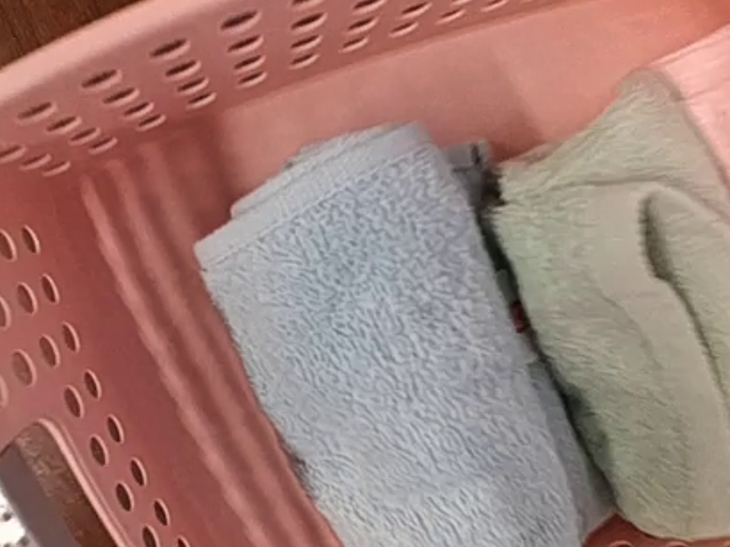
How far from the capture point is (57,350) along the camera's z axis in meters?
0.143

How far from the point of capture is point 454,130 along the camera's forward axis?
0.190 metres

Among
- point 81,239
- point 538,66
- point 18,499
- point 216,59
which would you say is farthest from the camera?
point 538,66

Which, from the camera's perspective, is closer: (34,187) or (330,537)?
(34,187)

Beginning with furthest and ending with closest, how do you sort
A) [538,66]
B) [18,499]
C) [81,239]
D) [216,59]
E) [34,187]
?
[538,66] > [81,239] > [34,187] > [216,59] > [18,499]

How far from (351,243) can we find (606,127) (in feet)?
0.222

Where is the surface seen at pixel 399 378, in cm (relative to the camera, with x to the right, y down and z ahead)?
(0.8, 2.4, 13.7)

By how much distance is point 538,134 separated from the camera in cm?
19.3

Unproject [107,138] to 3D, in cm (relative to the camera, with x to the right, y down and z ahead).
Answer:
(-6.8, -3.6, 14.8)

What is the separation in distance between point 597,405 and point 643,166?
7.0 cm

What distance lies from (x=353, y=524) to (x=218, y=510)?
56 millimetres

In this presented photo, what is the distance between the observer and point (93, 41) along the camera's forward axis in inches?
3.65

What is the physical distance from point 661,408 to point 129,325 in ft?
0.523

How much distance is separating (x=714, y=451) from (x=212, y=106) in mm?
174

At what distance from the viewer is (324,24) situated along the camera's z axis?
5.16 inches

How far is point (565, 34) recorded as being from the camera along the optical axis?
0.627 feet

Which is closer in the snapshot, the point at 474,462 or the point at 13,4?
the point at 474,462

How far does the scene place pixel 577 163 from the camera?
13.7 centimetres

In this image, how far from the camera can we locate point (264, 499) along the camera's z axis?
7.57 inches

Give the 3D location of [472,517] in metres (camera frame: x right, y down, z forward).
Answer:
(0.027, 0.061, 0.141)

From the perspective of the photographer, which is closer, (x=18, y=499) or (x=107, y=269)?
(x=18, y=499)

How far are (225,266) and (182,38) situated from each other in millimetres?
54

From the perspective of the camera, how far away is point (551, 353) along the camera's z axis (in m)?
0.159
